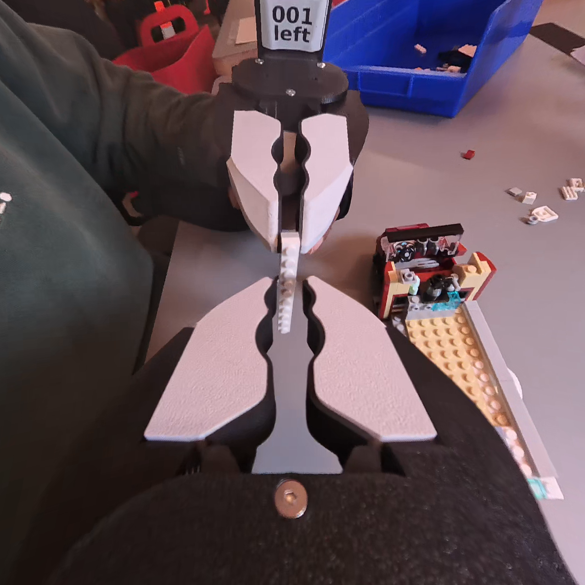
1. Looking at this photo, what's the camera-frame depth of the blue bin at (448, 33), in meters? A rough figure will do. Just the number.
0.53
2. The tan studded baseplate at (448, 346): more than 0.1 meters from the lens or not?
Yes
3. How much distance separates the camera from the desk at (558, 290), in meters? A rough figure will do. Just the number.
0.22
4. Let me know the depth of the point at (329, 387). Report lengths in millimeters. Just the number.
74
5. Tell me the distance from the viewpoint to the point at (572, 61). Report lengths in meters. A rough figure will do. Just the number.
0.41
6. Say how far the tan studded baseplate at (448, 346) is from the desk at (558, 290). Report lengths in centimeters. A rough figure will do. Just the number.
11
